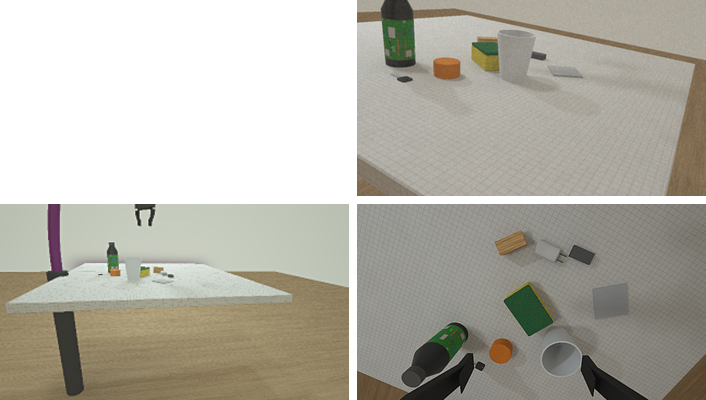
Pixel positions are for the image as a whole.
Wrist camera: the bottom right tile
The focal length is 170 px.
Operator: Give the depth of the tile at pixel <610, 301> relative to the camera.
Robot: It's about 37 centimeters away.
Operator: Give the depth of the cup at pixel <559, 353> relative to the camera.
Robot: It's about 38 centimeters away.
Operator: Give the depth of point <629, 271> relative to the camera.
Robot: It's about 36 centimeters away.
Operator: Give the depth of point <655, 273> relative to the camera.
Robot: It's about 36 centimeters away.
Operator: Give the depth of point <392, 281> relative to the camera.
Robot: It's about 38 centimeters away.
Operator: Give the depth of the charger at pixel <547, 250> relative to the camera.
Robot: It's about 33 centimeters away.
